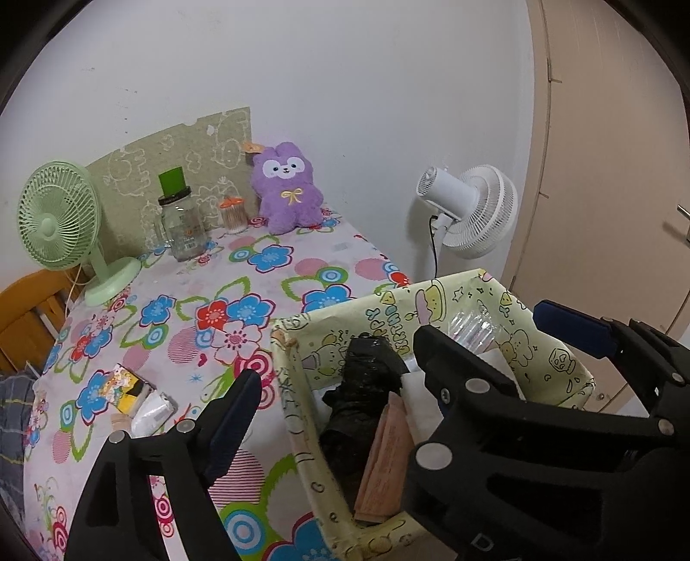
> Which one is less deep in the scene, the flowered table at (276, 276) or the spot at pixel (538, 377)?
The spot at pixel (538, 377)
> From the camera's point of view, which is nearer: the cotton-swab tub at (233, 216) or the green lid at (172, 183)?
The green lid
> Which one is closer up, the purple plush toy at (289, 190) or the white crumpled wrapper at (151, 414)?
The white crumpled wrapper
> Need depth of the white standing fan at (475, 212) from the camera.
62.3 centimeters
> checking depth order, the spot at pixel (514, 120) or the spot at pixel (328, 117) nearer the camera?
The spot at pixel (328, 117)
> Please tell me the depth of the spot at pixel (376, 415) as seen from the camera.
17.0 centimeters
